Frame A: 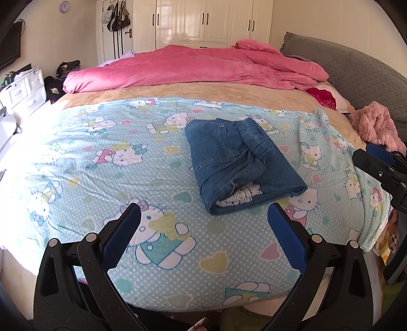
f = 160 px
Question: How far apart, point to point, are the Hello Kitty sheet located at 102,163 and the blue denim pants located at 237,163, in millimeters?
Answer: 265

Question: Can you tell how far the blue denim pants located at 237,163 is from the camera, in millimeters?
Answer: 227

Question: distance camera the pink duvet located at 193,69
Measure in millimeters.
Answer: 687

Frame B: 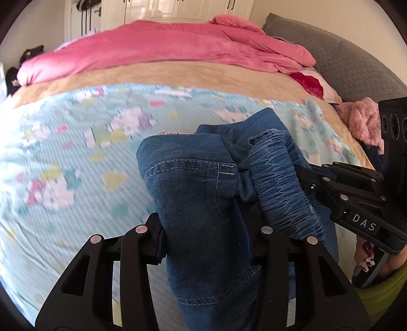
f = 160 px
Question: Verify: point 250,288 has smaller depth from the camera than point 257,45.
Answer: yes

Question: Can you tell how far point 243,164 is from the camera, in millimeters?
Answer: 121

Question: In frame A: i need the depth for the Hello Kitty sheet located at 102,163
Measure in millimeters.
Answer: 278

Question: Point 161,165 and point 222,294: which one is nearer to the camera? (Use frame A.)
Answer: point 222,294

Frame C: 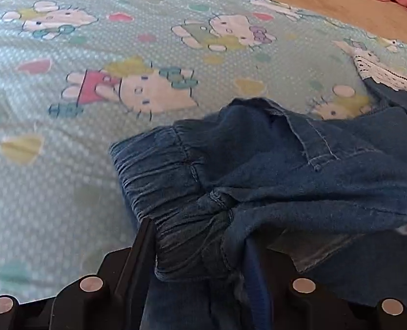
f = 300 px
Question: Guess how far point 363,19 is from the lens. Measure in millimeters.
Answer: 566

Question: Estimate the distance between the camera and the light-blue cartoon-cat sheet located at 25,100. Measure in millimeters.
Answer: 225

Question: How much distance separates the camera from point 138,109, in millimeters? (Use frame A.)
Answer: 456

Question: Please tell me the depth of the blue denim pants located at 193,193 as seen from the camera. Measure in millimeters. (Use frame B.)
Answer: 99

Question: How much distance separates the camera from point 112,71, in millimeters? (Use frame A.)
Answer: 608

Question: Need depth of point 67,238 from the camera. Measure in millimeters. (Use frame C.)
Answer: 165

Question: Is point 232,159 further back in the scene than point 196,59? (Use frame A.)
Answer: no

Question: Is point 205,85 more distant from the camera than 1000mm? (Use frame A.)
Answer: no

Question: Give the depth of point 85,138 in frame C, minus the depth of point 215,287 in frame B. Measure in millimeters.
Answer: 141

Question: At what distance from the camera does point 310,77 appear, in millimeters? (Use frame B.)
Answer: 737

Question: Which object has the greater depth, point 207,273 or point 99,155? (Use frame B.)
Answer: point 99,155

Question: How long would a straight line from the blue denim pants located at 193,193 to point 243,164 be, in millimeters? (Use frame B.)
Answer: 47

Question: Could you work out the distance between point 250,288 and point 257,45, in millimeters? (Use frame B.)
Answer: 1092

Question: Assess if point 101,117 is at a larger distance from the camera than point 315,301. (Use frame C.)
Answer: yes

